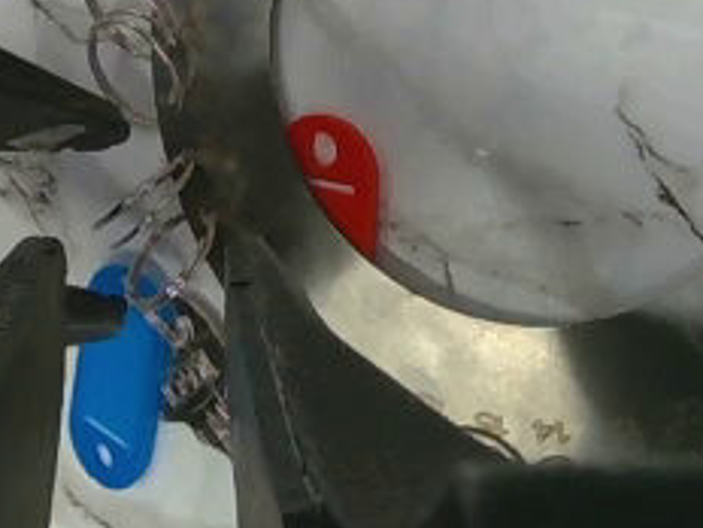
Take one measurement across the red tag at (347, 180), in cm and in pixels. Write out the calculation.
True size ≈ 2.4 cm
Edges: (316, 117), (378, 242)
Size in pixels = √((378 − 316)² + (242 − 117)²) = 140 px
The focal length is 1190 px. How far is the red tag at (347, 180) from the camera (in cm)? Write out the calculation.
Distance = focal length × true size ÷ size in pixels = 1190 × 2.4 ÷ 140 = 20.4 cm
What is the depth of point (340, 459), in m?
0.079
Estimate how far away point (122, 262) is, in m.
0.240
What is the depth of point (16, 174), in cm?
25.7
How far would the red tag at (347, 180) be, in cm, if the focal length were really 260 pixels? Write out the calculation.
Distance = focal length × true size ÷ size in pixels = 260 × 2.4 ÷ 140 = 4.5 cm
